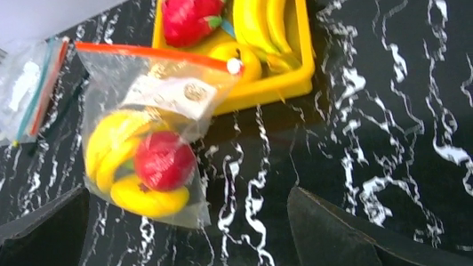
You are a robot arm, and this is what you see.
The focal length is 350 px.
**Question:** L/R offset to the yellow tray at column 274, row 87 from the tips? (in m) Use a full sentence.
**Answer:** Compared with the fingertips, the yellow tray at column 274, row 87 sits off to the side by 0.104 meters to the right.

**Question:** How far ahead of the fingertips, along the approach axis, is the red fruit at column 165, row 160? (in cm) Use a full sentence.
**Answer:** Along the gripper's pointing direction, the red fruit at column 165, row 160 lies ahead of the fingertips by 17.7 centimeters.

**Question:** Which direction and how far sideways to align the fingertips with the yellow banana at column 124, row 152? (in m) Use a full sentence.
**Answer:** The side-to-side move that centers the gripper on the yellow banana at column 124, row 152 is 0.085 meters to the left.

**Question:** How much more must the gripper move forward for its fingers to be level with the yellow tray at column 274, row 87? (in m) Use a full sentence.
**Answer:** Only counting the approach direction, the yellow tray at column 274, row 87 is forward of the fingertip plane by 0.254 meters.

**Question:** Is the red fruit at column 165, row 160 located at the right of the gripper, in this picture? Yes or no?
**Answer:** no

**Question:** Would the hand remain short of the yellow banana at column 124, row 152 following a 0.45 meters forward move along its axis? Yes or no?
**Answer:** no

